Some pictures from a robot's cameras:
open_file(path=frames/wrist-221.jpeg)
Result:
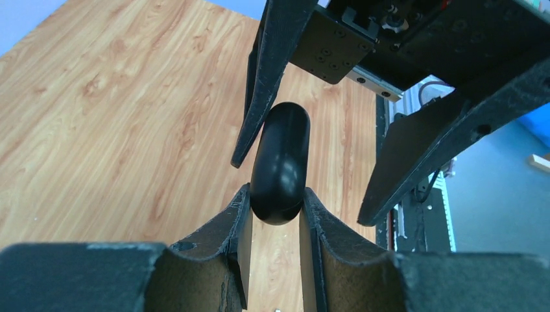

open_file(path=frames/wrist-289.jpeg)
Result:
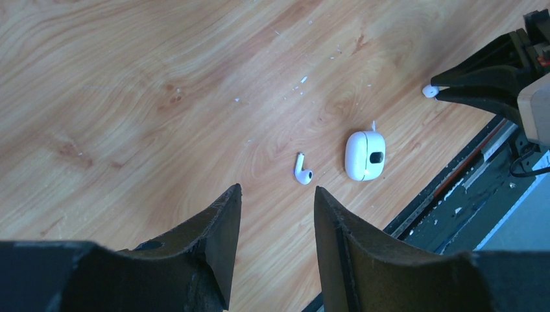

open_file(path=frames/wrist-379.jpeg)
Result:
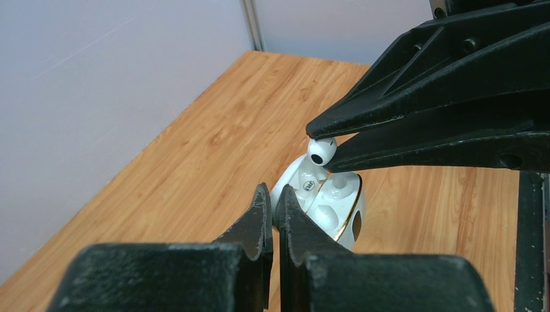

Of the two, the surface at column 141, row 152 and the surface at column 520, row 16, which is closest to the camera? surface at column 520, row 16
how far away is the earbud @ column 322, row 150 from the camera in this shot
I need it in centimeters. 14.3
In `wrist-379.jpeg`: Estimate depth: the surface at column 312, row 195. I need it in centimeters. 15.1
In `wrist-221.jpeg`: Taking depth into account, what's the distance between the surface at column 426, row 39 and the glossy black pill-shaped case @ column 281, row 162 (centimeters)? 8.7
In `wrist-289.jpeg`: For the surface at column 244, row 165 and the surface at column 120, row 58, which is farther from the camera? surface at column 244, row 165
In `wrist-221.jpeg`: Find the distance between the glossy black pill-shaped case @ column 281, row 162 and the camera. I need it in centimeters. 11.9
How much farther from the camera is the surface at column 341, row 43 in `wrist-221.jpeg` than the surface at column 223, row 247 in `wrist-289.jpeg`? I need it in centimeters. 5.2
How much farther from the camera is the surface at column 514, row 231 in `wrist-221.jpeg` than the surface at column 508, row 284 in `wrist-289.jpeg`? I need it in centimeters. 55.3
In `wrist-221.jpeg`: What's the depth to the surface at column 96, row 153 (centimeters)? 43.5
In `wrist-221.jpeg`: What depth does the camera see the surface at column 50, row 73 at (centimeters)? 48.2
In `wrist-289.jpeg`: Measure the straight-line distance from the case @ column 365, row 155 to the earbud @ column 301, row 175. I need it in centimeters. 7.0
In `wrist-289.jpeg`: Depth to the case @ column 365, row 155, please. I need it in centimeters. 29.2
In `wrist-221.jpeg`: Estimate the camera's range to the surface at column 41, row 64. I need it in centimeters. 48.5
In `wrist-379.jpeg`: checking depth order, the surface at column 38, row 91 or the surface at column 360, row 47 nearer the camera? surface at column 38, row 91
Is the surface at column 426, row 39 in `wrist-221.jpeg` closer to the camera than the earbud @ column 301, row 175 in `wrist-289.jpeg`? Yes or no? Yes.
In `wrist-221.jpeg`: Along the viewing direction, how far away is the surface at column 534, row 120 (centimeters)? 76.3
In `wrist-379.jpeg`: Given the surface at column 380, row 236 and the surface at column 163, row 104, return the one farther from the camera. surface at column 163, row 104
